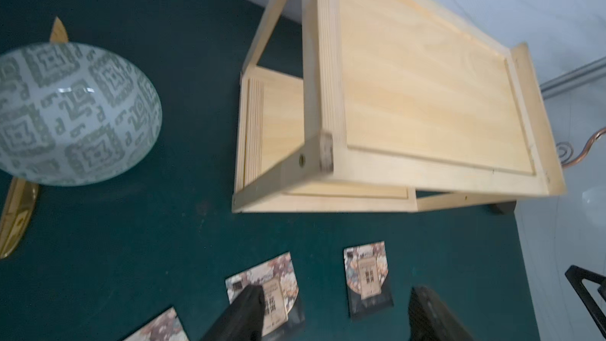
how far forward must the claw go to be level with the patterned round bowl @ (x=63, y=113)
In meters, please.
0.171 m.
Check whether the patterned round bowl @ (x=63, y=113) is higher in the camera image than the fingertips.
Yes.
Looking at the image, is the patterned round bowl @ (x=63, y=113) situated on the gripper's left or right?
Left.
